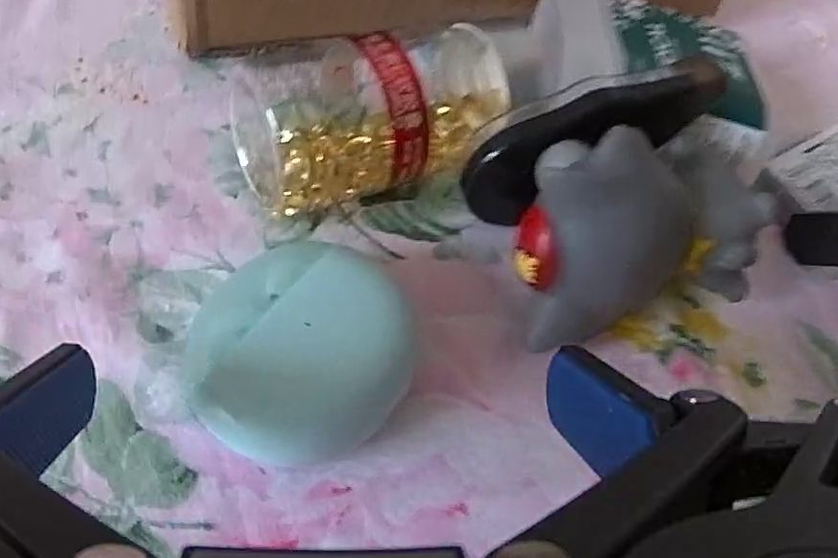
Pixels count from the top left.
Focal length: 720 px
[request] Would the mint-green case at <307, 355> be narrow enough to fit between fingers spread 10 cm apart? Answer yes or no.
[reply] yes
[request] On the screen, to get to the pill jar, which vertical direction does the mint-green case at <307, 355> need to take?
[reply] up
